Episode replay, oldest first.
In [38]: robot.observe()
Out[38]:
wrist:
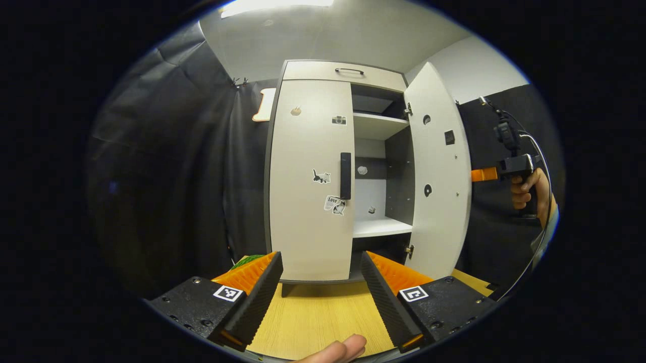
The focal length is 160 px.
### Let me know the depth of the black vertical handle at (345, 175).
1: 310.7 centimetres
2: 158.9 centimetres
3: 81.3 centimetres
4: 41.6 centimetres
4

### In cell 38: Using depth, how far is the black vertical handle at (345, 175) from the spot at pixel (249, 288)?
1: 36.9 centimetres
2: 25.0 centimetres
1

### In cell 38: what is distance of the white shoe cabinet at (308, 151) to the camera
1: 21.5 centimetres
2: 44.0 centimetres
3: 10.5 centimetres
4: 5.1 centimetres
2

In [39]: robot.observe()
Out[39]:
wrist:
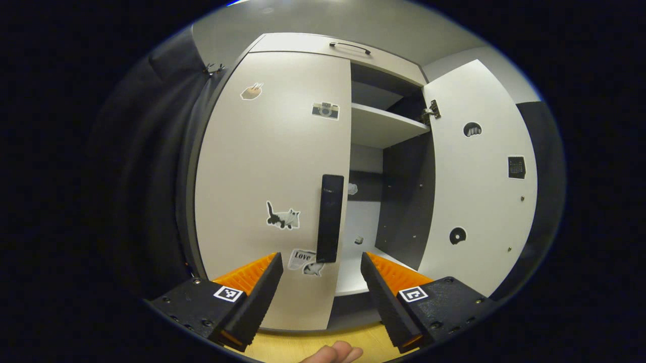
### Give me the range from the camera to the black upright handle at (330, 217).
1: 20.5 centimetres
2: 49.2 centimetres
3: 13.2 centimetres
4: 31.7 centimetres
1

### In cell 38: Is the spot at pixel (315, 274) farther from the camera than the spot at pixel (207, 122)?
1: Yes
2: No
2

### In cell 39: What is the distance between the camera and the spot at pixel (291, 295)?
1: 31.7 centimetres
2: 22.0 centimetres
2

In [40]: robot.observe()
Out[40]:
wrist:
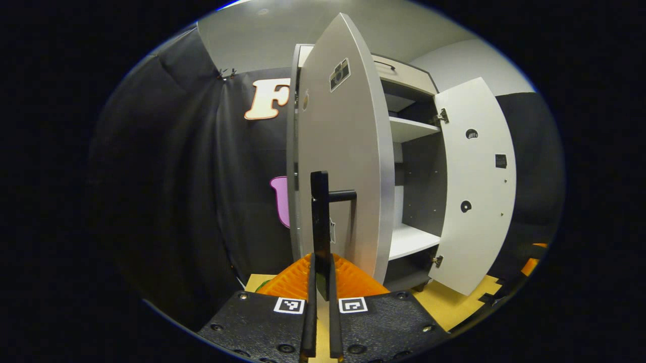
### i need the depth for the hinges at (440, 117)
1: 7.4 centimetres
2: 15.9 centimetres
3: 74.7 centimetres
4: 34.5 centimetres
2

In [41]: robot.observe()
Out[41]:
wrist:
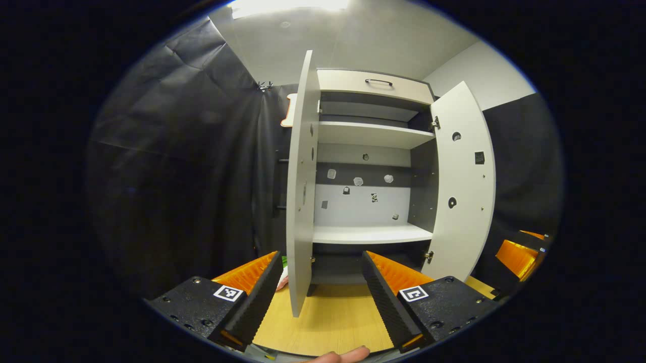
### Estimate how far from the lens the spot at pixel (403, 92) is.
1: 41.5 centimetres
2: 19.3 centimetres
2

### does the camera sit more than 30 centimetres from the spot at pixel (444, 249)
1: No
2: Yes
1

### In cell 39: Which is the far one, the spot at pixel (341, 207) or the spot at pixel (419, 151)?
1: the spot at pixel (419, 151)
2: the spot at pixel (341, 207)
1

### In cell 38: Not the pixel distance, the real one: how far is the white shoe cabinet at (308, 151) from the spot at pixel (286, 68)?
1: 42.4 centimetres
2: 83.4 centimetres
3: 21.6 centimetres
1

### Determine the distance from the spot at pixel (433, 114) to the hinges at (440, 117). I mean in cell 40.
1.9 centimetres.

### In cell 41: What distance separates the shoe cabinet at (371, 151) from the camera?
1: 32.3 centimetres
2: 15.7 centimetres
1

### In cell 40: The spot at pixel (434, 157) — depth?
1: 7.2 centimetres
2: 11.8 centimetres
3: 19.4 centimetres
3

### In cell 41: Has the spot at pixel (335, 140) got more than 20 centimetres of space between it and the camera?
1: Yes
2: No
1

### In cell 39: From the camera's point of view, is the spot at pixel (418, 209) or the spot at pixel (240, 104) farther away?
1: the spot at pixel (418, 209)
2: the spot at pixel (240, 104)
1

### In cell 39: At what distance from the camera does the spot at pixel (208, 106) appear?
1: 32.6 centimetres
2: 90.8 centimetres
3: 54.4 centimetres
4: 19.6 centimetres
4

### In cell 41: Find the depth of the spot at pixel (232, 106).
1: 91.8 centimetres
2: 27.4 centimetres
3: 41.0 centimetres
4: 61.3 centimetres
2

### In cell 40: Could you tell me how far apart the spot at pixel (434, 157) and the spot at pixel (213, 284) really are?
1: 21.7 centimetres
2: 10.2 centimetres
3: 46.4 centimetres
3

